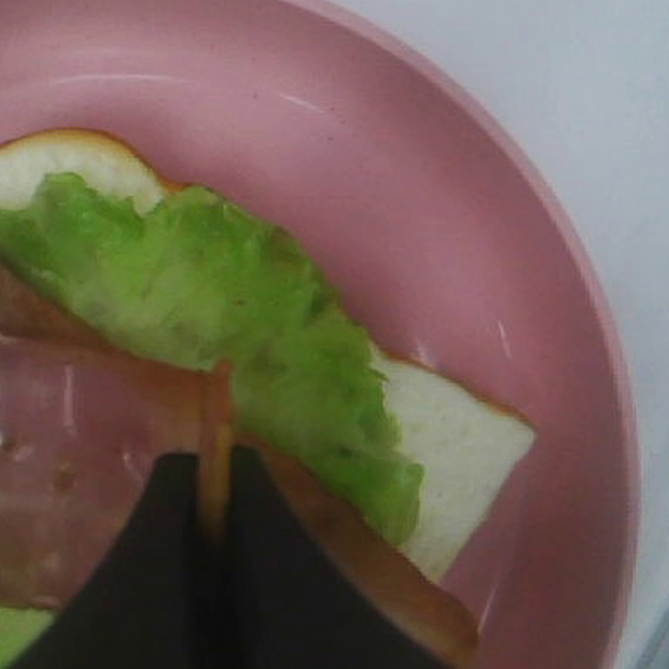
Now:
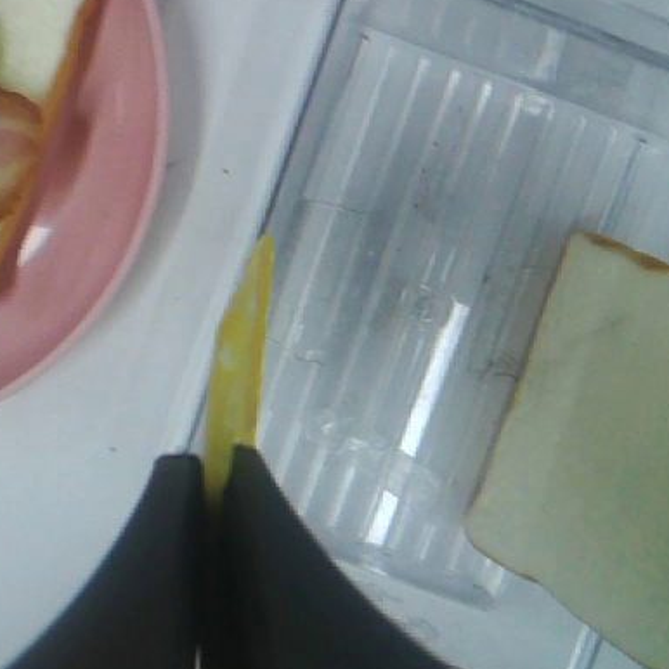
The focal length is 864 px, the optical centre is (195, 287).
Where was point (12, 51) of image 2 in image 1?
[426, 506]
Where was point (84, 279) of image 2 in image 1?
out of view
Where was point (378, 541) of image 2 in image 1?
out of view
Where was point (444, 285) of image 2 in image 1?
out of view
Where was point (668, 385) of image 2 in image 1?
out of view
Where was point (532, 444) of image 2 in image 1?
out of view
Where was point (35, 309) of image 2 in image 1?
out of view
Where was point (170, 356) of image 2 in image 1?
out of view
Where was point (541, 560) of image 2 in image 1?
out of view
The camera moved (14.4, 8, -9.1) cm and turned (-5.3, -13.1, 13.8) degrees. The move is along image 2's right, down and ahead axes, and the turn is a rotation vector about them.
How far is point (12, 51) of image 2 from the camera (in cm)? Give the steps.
Match in image 1: (426, 506)
Lens distortion: small
Corrected for the turn = (426, 506) rotated by (5.3, 13.1, -13.8) degrees = (690, 350)
Parallax in x = 690 - 12 = 678 px
Pixels from centre = 690 - 195 = 495 px
Depth = (focal length · move right - pixels from centre · move ahead) / parallax = (864 · 14.4 - 495 · (-9.1)) / 678 = (12441.6 - (-4504.5)) / 678 = 16946.1 / 678 = 25.0 cm
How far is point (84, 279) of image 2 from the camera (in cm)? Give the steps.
Match in image 1: out of view, so can't triangulate
Depth ≈ 27.0 cm
